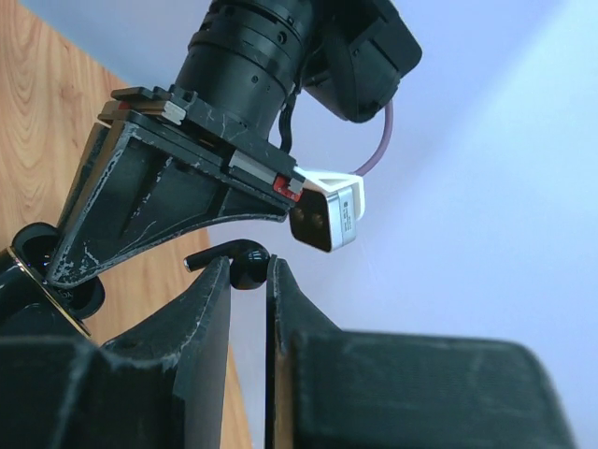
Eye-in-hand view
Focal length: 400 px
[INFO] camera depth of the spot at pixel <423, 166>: 0.569 m.
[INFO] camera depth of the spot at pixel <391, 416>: 0.031 m.
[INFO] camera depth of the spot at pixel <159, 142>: 0.169 m.
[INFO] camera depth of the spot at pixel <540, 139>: 0.522 m.
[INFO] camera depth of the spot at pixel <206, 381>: 0.089 m.
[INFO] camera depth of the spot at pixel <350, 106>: 0.261 m.
